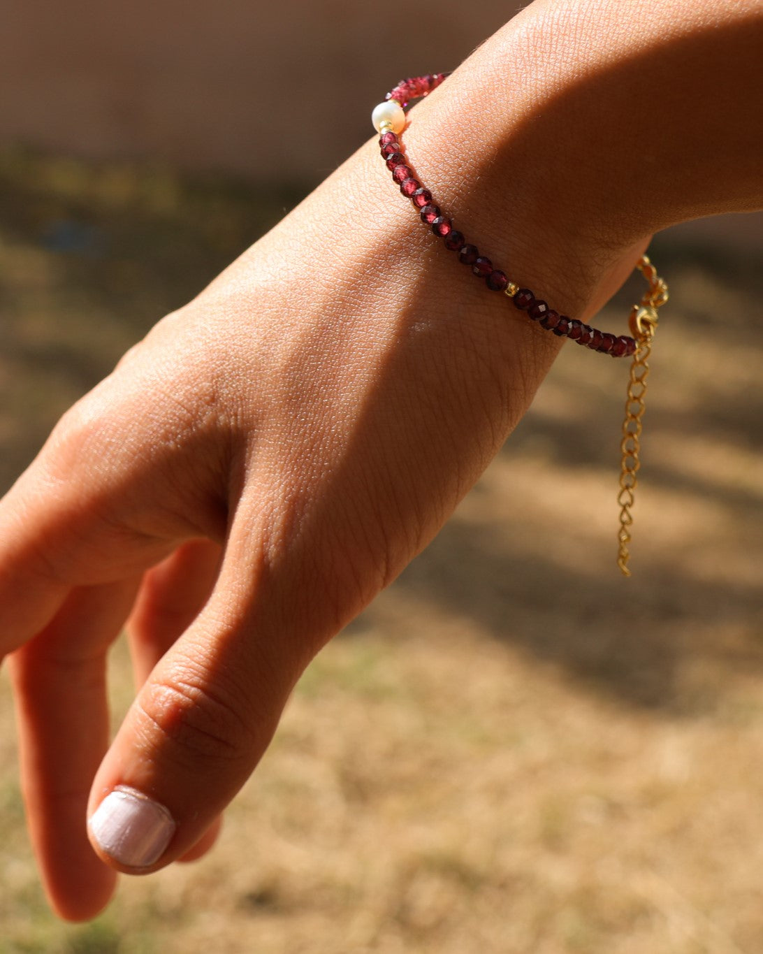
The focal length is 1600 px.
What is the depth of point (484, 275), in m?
0.232
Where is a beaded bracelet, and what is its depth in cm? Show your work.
Location: (527, 298)
Edges: (386, 96), (627, 572)
Size in pixels = √((627 - 386)² + (572 - 96)²) = 534 px
Physical size ≈ 8.2 cm
Depth = focal length × physical size / size in pixels = 1600 × 8.2 / 534 = 24.6 cm
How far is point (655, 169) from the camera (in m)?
0.227
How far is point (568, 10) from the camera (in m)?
0.228
